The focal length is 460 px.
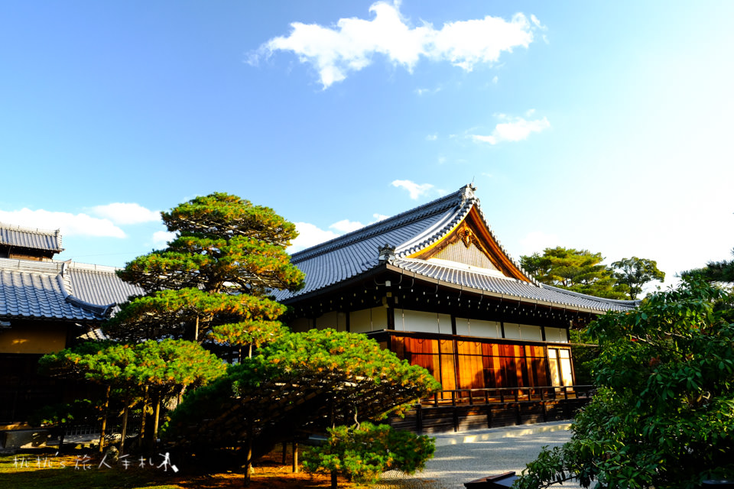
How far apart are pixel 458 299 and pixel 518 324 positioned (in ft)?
12.2

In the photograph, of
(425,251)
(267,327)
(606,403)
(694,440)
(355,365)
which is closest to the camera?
(694,440)

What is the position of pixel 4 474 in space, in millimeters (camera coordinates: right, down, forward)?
(-6526, 4133, 8305)

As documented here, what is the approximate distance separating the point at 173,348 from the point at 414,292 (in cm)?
651

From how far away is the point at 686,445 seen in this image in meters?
3.75

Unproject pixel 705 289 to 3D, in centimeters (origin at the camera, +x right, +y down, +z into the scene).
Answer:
(291, 39, 397)

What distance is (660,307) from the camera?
158 inches

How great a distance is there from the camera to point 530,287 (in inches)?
704

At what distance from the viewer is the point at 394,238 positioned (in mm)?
18047

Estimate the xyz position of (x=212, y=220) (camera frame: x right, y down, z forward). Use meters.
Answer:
(-3.43, -0.53, 10.22)

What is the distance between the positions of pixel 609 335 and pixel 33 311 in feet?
43.2

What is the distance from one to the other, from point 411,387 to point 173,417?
3.51 metres

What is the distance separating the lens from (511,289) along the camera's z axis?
15766 mm

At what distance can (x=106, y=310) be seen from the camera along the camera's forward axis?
38.8 ft

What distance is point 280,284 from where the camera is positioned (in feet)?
33.8

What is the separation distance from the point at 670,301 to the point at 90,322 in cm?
1295

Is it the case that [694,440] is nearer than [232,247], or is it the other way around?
[694,440]

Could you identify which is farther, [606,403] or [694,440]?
[606,403]

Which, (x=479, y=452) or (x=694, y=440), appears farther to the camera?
(x=479, y=452)

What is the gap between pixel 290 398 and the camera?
652 cm

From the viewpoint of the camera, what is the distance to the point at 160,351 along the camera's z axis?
314 inches

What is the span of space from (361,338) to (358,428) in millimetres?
1321

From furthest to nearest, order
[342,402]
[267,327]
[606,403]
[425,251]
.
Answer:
[425,251] → [267,327] → [342,402] → [606,403]
